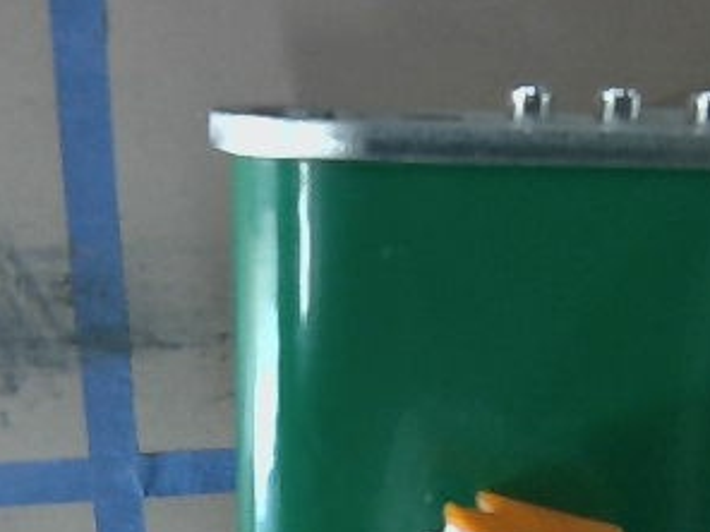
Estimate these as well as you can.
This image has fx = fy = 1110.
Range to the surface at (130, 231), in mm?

Around 230 millimeters.

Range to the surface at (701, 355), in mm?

Around 171 millimeters.

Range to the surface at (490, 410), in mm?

Around 170 millimeters.

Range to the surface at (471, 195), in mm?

Around 162 millimeters.

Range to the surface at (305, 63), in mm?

Around 225 millimeters.

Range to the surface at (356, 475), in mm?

Around 170 millimeters.

